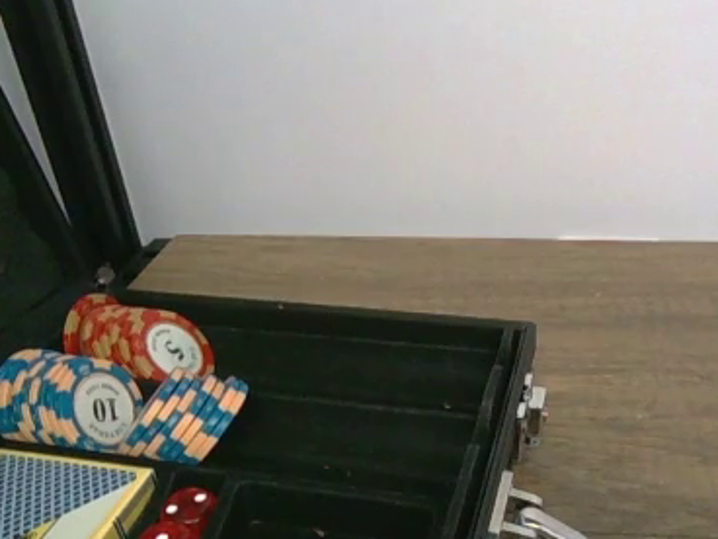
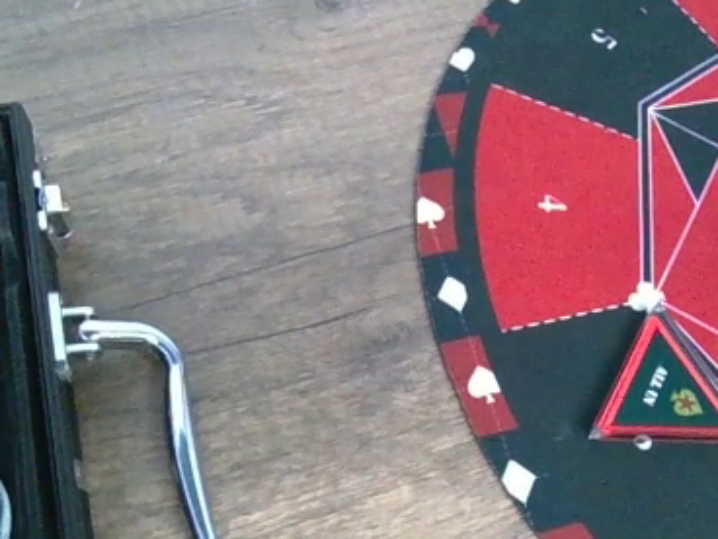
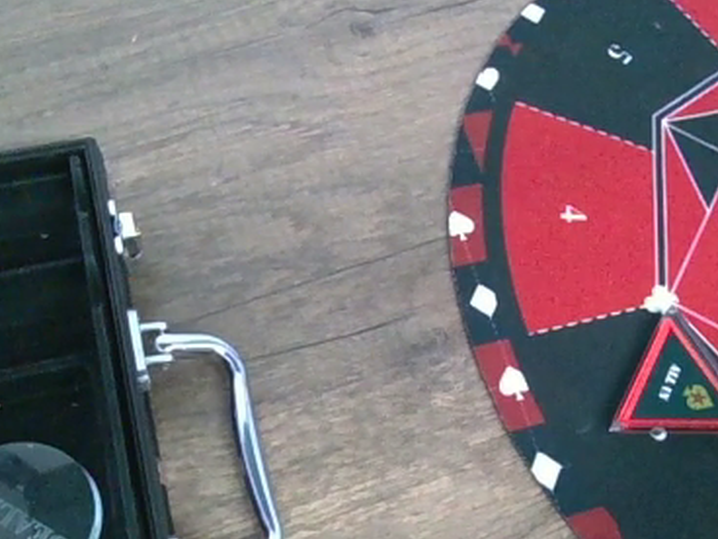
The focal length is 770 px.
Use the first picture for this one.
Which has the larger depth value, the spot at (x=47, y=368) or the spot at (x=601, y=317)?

the spot at (x=601, y=317)

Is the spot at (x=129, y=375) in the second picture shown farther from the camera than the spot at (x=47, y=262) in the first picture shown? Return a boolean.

false

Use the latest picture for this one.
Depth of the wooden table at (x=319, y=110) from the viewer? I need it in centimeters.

approximately 40.9 centimetres

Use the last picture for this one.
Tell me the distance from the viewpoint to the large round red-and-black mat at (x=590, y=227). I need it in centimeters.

approximately 37.8 centimetres

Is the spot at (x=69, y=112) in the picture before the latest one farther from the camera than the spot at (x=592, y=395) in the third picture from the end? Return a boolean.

true

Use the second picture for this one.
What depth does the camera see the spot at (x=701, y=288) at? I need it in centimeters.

approximately 33.5 centimetres

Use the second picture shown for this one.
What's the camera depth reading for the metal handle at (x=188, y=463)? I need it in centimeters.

approximately 27.7 centimetres

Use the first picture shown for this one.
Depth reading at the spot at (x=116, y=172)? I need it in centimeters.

approximately 51.8 centimetres

